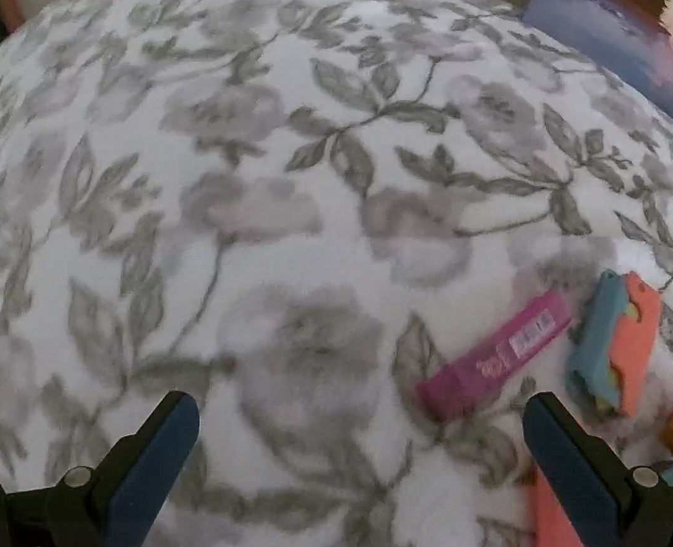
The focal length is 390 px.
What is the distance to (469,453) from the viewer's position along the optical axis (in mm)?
138

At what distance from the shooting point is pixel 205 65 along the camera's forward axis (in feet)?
0.718

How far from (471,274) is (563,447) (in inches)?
3.81

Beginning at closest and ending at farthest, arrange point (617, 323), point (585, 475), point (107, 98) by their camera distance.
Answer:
point (585, 475) < point (617, 323) < point (107, 98)

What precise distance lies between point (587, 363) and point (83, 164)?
0.919 ft

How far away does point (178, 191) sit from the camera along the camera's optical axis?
0.177 meters

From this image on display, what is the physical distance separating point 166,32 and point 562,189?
0.303 m

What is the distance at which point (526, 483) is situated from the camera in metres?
0.132

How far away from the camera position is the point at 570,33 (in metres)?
0.257

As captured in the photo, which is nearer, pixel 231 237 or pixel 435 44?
pixel 231 237

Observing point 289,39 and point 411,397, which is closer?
point 411,397

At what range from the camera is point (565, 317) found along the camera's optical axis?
153mm

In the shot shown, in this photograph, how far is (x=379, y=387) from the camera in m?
0.147

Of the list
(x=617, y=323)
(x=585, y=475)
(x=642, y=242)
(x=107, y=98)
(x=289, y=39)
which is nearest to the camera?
(x=585, y=475)

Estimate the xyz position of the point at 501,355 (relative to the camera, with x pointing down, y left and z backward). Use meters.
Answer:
(0.033, -0.067, -0.145)

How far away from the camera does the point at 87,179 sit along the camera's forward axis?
180mm

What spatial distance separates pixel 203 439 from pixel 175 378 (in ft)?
0.089

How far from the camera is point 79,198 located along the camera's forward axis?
175mm

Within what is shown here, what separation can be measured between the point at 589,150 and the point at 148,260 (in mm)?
270

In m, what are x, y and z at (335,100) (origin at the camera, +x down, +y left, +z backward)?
(-0.100, 0.001, -0.208)

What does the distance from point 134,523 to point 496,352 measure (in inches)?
5.48

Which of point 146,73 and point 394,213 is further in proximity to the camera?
point 146,73

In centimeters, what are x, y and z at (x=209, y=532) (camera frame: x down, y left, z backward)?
(10.0, 5.1, -12.0)
